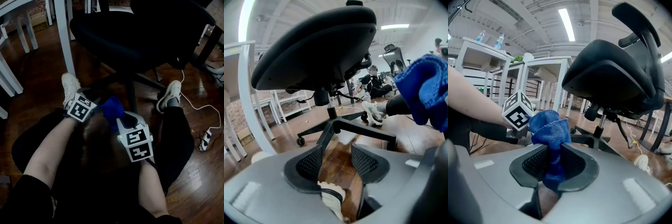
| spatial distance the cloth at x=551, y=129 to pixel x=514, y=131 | 0.186 m |
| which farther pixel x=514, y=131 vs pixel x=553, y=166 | pixel x=514, y=131 |
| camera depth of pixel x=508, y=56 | 0.461 m |
